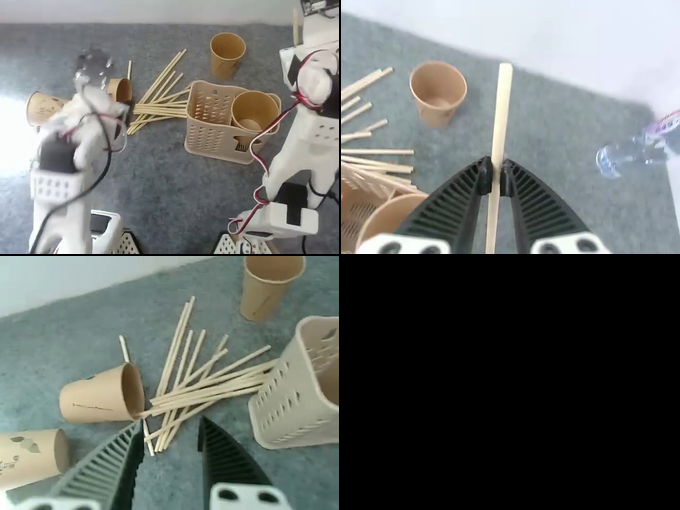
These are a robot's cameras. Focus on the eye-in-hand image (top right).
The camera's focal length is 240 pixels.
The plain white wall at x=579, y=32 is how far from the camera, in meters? 0.437 meters
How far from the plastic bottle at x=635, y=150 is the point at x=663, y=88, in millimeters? 229 millimeters
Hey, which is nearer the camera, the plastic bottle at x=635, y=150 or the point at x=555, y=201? the point at x=555, y=201
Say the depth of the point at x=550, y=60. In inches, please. 19.7 inches
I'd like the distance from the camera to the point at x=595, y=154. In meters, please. 0.480 meters
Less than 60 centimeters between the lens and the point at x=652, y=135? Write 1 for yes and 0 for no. 1
